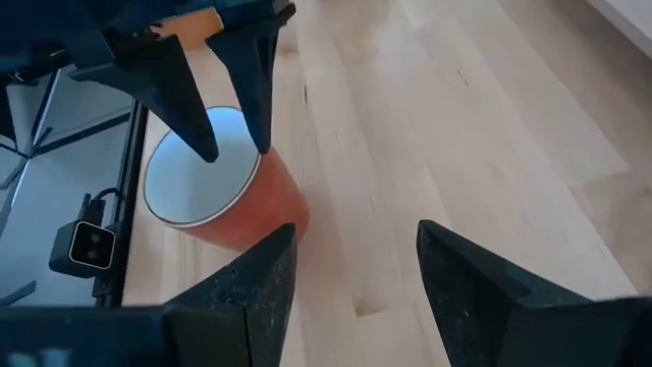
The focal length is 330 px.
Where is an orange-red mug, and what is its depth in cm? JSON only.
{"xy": [227, 199], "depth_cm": 20.6}
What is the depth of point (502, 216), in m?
0.264
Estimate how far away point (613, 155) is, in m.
0.260
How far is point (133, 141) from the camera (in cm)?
44.8
